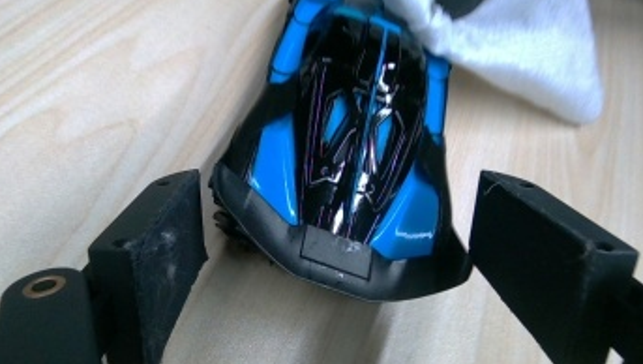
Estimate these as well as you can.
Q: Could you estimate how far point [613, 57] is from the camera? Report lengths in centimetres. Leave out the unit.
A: 24.3
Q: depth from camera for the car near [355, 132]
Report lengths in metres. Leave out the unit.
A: 0.117
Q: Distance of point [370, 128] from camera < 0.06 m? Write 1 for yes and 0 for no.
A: 0
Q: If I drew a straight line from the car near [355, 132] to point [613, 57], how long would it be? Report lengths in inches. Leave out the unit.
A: 8.4
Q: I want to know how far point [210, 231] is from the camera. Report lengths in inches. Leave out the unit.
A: 4.9
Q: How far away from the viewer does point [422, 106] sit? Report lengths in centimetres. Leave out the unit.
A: 13.1
